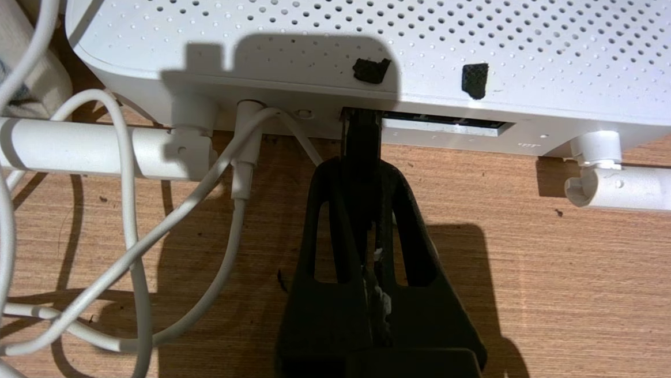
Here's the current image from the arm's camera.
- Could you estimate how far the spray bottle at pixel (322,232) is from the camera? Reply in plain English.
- I don't see any spray bottle in this image.
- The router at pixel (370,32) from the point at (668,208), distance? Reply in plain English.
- Measured point to point, the router at pixel (370,32) and the point at (668,208) are 10.7 centimetres apart.
